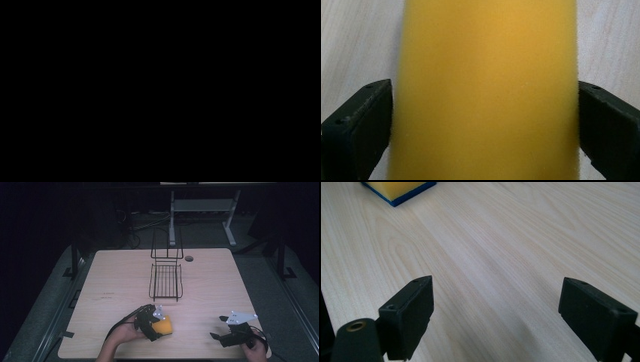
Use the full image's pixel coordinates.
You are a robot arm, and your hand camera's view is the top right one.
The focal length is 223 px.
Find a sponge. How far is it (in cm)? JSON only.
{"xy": [488, 83], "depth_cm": 8.4}
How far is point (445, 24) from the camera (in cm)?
8.8
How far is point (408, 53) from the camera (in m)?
0.084
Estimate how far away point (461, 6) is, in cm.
8.8
